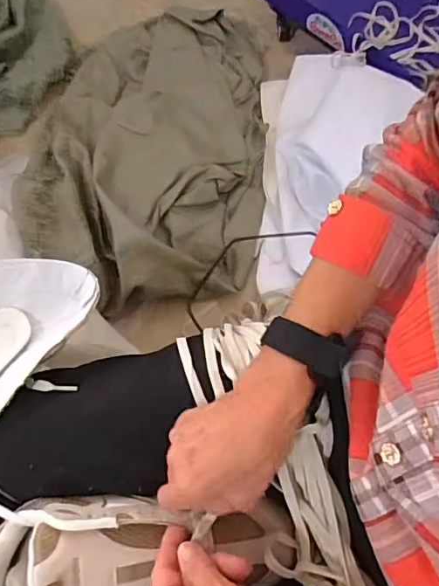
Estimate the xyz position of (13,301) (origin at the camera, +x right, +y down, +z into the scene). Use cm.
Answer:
(-19.5, 0.8, 48.0)

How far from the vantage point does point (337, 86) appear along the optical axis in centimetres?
92.6

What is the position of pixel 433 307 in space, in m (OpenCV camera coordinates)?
(0.100, 0.007, 0.239)

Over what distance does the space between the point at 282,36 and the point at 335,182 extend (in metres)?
0.473

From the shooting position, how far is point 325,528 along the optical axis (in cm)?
38.8

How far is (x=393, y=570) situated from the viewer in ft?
1.060

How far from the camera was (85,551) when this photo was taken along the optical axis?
1.187ft

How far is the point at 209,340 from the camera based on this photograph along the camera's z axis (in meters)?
0.452

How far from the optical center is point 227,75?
1027mm

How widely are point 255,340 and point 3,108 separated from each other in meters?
0.801

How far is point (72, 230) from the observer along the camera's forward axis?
791mm

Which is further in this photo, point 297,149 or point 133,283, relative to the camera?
point 297,149

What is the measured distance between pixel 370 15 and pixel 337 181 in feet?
1.526

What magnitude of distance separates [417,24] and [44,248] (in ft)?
3.044

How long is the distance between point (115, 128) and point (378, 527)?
2.550ft

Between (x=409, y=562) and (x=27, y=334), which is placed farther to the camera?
(x=27, y=334)

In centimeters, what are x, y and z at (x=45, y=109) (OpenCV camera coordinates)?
(-34.2, -36.2, 99.3)

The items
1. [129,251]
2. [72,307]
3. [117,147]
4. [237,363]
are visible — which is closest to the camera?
[237,363]

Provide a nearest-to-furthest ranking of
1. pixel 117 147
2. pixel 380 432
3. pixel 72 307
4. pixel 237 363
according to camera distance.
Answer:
pixel 380 432
pixel 237 363
pixel 72 307
pixel 117 147

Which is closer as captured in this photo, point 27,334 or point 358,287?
point 358,287

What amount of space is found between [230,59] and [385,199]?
32.18 inches

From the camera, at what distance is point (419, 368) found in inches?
10.06

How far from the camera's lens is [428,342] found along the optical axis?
24.4 cm
